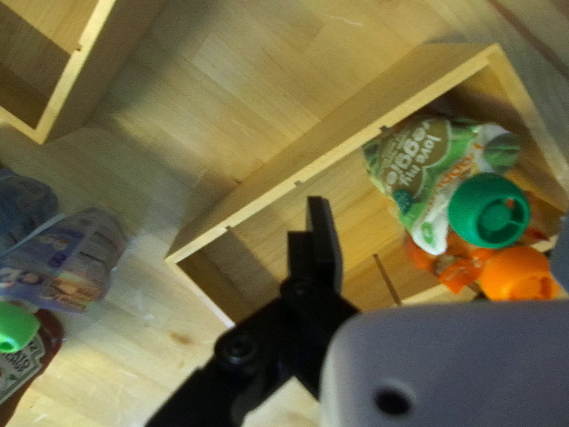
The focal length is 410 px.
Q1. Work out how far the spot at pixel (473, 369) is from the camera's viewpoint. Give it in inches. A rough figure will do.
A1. 3 inches.

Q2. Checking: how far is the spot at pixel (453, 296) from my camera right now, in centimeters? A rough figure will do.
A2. 31 centimeters.

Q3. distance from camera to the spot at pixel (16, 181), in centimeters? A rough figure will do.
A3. 33 centimeters.

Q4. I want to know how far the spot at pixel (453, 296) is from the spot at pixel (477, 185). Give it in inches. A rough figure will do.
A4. 6 inches.

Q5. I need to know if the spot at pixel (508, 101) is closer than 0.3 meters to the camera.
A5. Yes.

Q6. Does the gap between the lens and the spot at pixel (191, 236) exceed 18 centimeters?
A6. Yes.

